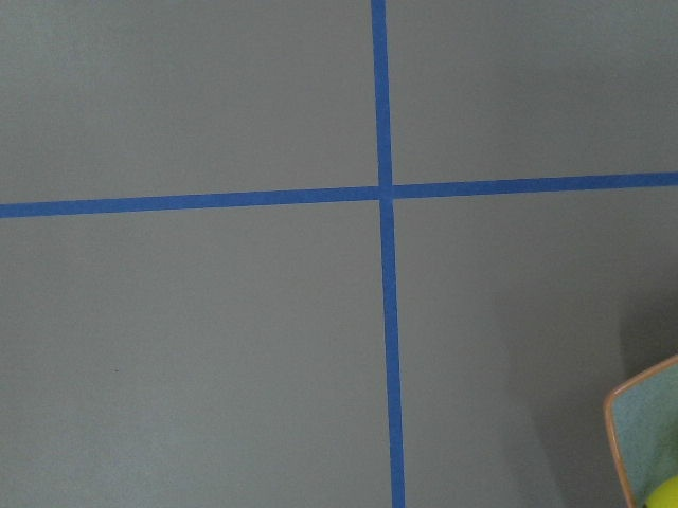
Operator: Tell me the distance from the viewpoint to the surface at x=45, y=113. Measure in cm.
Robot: 35.5
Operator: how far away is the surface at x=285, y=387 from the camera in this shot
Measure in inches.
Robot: 14.6
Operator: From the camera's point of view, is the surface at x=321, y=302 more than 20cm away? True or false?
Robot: True
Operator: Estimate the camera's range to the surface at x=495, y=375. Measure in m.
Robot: 0.369
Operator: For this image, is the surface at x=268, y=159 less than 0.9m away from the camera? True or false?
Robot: True
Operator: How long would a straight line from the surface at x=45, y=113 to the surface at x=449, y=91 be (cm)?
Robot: 29.3
